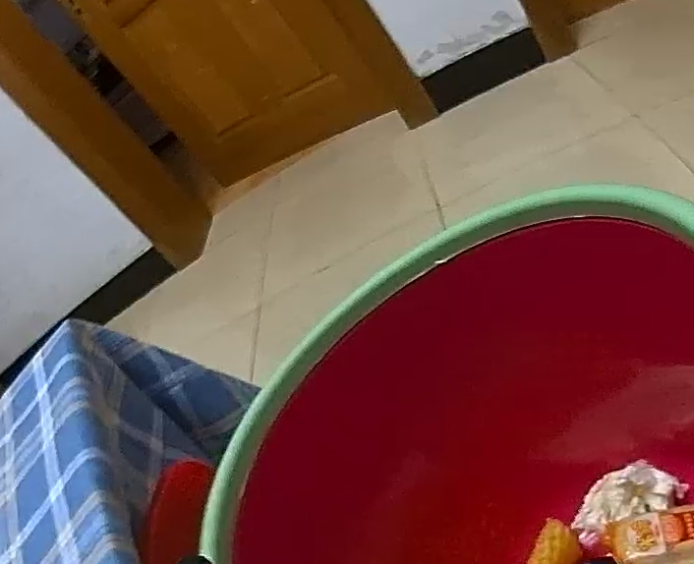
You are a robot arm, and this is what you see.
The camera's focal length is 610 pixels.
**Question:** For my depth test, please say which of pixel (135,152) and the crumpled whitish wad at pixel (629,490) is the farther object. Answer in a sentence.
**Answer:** Out of pixel (135,152) and the crumpled whitish wad at pixel (629,490), the one further from the camera is pixel (135,152).

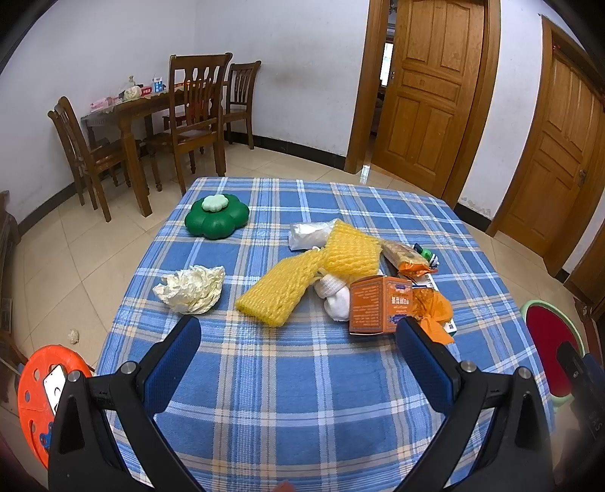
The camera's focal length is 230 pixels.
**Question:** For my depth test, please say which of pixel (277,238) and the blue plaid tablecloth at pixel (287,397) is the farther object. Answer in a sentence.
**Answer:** Out of pixel (277,238) and the blue plaid tablecloth at pixel (287,397), the one further from the camera is pixel (277,238).

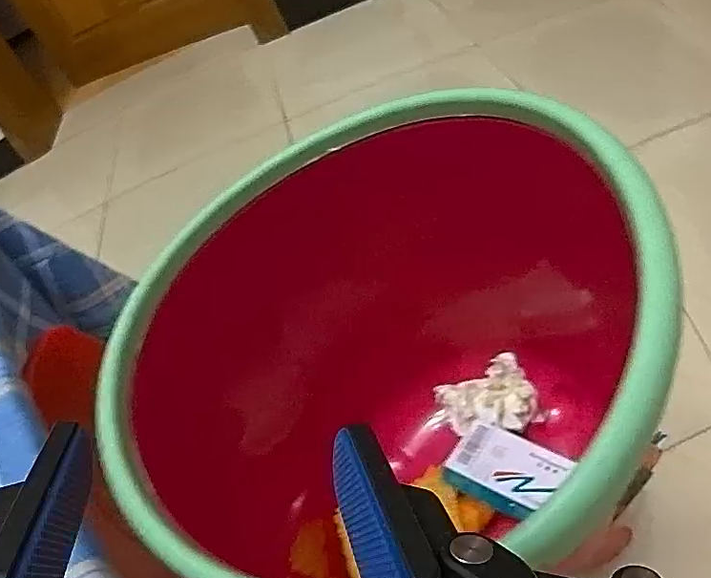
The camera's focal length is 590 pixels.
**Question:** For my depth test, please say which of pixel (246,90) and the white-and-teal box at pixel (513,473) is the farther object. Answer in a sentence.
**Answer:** Out of pixel (246,90) and the white-and-teal box at pixel (513,473), the one further from the camera is pixel (246,90).

